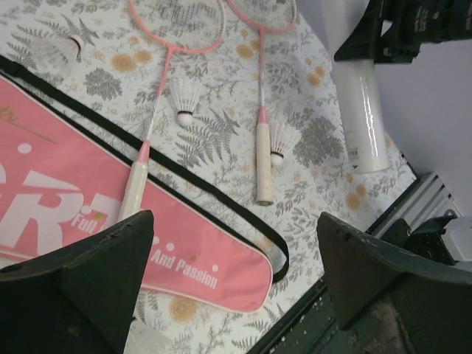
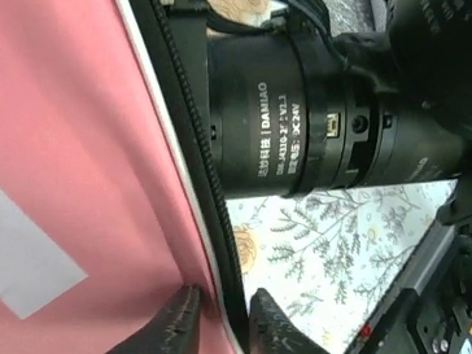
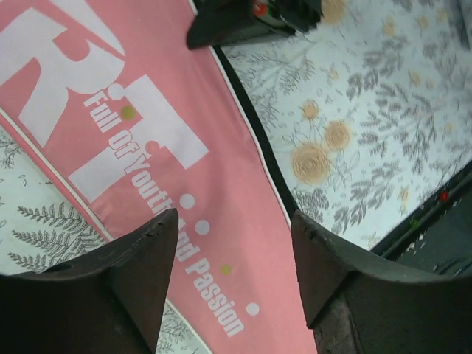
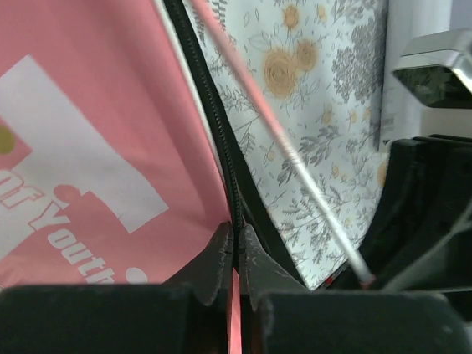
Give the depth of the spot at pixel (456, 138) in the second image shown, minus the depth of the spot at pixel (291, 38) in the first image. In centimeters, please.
-53.6 centimetres
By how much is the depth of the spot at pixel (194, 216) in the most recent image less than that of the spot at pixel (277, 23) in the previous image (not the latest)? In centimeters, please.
2.9 centimetres
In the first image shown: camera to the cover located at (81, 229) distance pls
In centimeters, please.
about 39.3 centimetres
